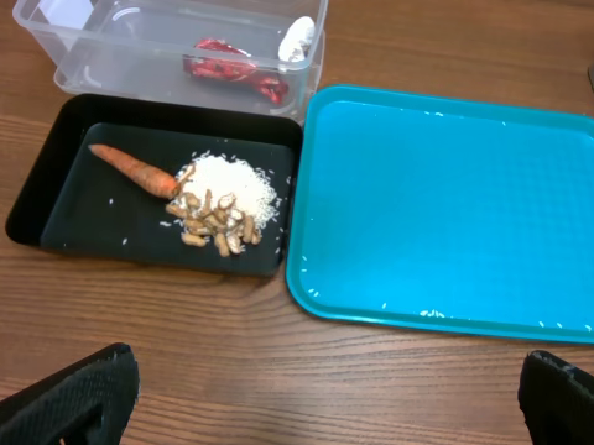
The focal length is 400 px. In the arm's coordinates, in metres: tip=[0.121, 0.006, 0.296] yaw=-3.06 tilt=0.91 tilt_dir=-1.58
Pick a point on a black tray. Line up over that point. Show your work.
Black tray: at (63, 220)
Spot straight below the gripper: (293, 402)
Offset right in the picture: about -0.248 m
Offset up in the picture: about 0.173 m
Picture right, in the arm's axes = (cos(yaw), sin(yaw)) = (cos(-3.06), sin(-3.06)) = (-0.997, -0.082)
Picture up, in the arm's axes = (-sin(yaw), cos(yaw)) = (0.082, -0.997)
Move = offset right * picture right + offset up * picture up = -0.248 * (-0.997, -0.082) + 0.173 * (0.082, -0.997) = (0.261, -0.152) m
Target = tip + move = (0.121, 0.006) + (0.261, -0.152) = (0.382, -0.146) m
Distance to move = sqrt(0.261^2 + (-0.152)^2) = 0.302 m
Lined up already (within 0.02 m)? 0.302 >= 0.02, so no
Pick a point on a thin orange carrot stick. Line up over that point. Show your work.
Thin orange carrot stick: at (154, 179)
Spot straight below the gripper: (293, 402)
Offset right in the picture: about -0.156 m
Offset up in the picture: about 0.213 m
Picture right, in the arm's axes = (cos(yaw), sin(yaw)) = (cos(-3.06), sin(-3.06)) = (-0.997, -0.082)
Picture up, in the arm's axes = (-sin(yaw), cos(yaw)) = (0.082, -0.997)
Move = offset right * picture right + offset up * picture up = -0.156 * (-0.997, -0.082) + 0.213 * (0.082, -0.997) = (0.173, -0.200) m
Target = tip + move = (0.121, 0.006) + (0.173, -0.200) = (0.294, -0.194) m
Distance to move = sqrt(0.173^2 + (-0.200)^2) = 0.264 m
Lined up already (within 0.02 m)? 0.264 >= 0.02, so no
